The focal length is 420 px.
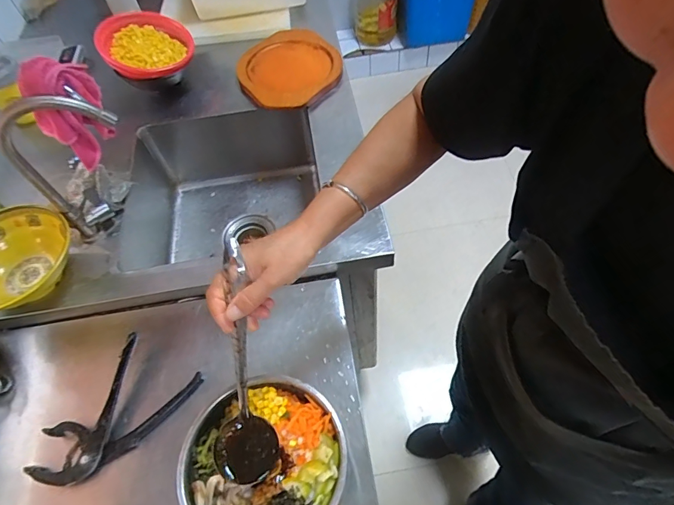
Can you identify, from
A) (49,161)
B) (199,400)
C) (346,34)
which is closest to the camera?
(199,400)

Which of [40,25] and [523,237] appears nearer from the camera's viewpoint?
[523,237]

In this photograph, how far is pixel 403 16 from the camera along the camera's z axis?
190.4cm

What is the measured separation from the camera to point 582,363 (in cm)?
40.9

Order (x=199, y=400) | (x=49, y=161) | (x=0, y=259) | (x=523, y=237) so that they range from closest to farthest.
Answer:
(x=523, y=237), (x=199, y=400), (x=0, y=259), (x=49, y=161)

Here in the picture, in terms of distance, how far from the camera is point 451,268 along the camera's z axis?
1532mm

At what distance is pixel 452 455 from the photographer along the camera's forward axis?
3.876 feet

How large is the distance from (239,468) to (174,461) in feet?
0.57

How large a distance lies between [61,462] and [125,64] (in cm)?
70.6

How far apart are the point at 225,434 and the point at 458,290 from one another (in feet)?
3.91

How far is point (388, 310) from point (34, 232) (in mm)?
1034

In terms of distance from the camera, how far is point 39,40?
3.196 feet

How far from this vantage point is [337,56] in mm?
923

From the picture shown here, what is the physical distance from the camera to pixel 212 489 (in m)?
0.48

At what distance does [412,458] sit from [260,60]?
3.625ft

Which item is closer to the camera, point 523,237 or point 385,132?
point 523,237

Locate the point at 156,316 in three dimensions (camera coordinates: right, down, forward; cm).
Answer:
(-29.1, 10.4, 69.0)

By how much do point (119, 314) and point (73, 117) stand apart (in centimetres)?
30.3

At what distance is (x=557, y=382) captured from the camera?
1.430ft

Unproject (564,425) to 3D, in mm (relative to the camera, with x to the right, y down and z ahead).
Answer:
(242, 184, 444)

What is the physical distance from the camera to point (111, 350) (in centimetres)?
65.2

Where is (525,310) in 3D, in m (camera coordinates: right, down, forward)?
(0.203, 0.063, 0.450)

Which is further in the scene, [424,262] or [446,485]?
[424,262]
